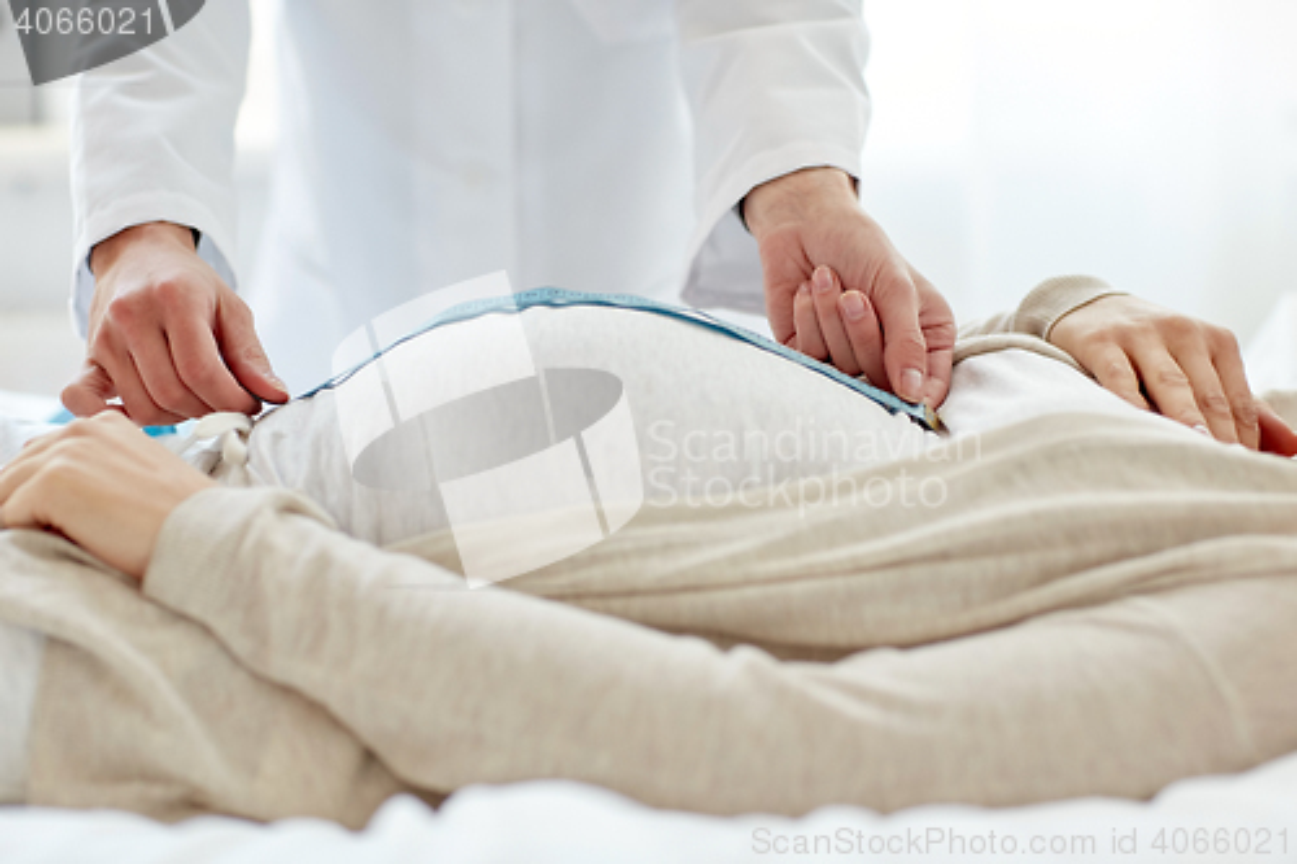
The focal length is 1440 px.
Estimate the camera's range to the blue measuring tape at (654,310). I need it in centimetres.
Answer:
75.5 centimetres
